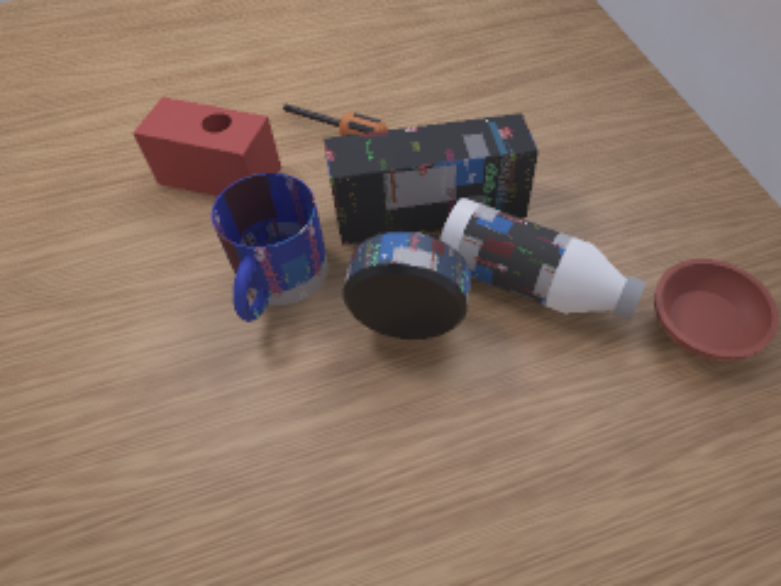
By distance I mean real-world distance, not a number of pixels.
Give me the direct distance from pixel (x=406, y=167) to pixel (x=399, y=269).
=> about 104 mm
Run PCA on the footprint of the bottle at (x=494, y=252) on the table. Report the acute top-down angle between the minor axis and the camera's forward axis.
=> about 29 degrees
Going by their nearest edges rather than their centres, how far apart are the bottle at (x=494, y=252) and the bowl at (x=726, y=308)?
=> about 10 mm
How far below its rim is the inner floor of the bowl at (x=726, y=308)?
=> about 19 mm
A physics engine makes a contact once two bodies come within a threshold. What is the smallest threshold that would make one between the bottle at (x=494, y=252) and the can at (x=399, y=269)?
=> about 18 mm
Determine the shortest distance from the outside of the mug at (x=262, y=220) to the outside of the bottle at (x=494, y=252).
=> about 86 mm
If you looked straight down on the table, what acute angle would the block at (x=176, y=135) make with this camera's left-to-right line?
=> about 18 degrees
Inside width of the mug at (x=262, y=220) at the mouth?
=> about 70 mm
